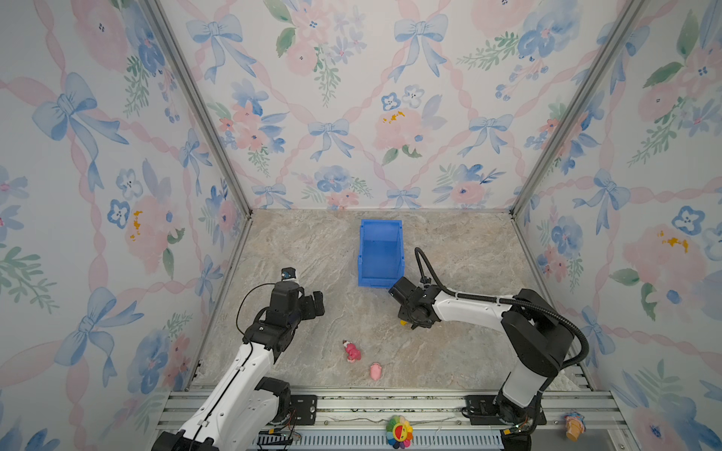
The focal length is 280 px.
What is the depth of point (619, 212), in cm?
75.1
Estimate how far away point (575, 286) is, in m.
0.92
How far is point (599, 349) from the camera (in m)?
0.82
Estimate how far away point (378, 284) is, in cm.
96.7
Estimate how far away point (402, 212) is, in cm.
122.5
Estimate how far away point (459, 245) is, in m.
1.11
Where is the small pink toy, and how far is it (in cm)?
(376, 370), 80.5 cm
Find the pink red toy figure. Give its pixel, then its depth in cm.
(353, 354), 81.9 cm
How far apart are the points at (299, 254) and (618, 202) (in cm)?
100.5
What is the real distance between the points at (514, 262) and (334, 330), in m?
0.71
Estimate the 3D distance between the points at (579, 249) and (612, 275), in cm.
13.9
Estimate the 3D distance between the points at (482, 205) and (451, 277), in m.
0.42
